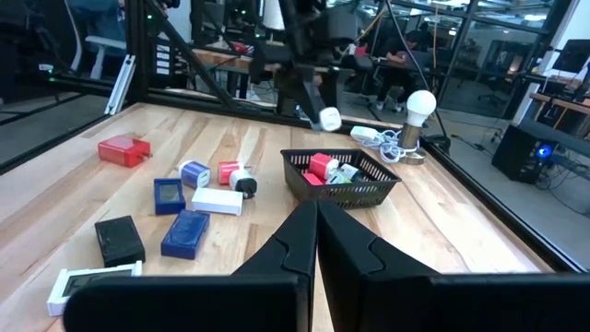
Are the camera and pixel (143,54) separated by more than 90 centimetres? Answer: nope
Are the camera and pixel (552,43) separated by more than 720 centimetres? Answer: nope
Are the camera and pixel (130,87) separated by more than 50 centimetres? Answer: yep
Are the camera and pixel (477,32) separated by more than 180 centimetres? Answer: yep
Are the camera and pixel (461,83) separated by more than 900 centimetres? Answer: nope
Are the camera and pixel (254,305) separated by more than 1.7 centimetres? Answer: yep
